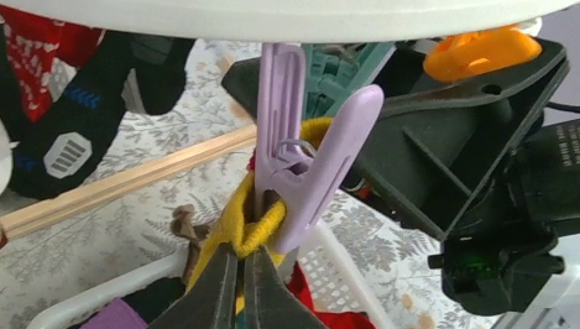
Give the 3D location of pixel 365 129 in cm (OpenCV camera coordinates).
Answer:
(1.8, -0.8, 12.8)

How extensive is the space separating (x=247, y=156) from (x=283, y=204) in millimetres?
612

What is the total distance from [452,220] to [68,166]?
410 mm

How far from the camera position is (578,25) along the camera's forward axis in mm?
748

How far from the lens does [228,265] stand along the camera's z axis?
0.120m

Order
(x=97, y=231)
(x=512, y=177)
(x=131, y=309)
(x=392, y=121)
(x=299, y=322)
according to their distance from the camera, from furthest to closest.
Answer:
(x=97, y=231) → (x=131, y=309) → (x=512, y=177) → (x=392, y=121) → (x=299, y=322)

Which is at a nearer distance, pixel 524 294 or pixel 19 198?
pixel 524 294

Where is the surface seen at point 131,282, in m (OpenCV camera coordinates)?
(-0.141, 0.105, 0.458)

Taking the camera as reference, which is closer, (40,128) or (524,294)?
(524,294)

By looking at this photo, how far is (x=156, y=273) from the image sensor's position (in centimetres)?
47.3

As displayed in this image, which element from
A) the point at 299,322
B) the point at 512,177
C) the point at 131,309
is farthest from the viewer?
the point at 131,309

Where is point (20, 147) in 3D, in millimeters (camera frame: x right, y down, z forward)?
(-255, -16, 483)

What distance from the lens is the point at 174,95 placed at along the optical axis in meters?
0.517

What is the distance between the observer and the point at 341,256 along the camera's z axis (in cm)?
60.2

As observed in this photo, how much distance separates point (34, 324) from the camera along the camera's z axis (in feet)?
1.315

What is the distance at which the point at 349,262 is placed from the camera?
60.0 centimetres

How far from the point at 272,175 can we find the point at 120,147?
0.552 meters

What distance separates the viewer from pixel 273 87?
13.5 centimetres

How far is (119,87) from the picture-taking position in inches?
19.93

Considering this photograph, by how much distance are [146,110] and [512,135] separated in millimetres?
369

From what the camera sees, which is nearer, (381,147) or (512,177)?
(381,147)

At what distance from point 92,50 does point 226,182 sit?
0.287 metres

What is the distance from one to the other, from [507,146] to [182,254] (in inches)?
13.16
